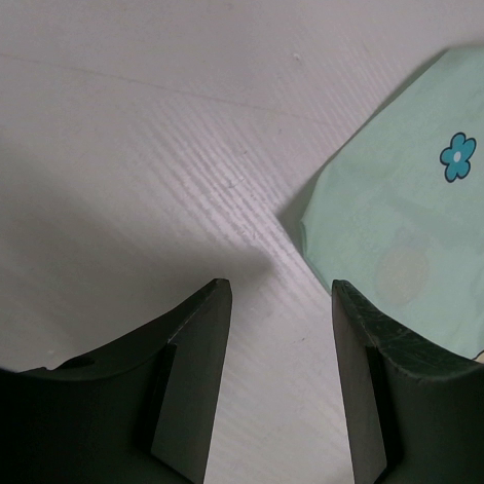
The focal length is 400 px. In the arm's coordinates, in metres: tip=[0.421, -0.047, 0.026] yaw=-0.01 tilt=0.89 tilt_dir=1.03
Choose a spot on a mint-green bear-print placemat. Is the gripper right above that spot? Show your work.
Mint-green bear-print placemat: at (469, 209)
Where the gripper would land: (259, 278)
Offset right in the picture ≈ 0.131 m
Offset up in the picture ≈ 0.022 m
Picture right, in the arm's axes = (cos(yaw), sin(yaw)) = (cos(-0.01), sin(-0.01)) = (1.000, -0.010)
Picture up, in the arm's axes = (-sin(yaw), cos(yaw)) = (0.010, 1.000)
Move = offset right · picture right + offset up · picture up = 0.131 · (1.000, -0.010) + 0.022 · (0.010, 1.000) = (0.131, 0.021) m
Goal = tip + move = (0.421, -0.047) + (0.131, 0.021) = (0.552, -0.026) m
Length of the move = √(0.131² + 0.021²) = 0.133 m
Lined up (within 0.02 m)? 0.133 ≥ 0.02, so no
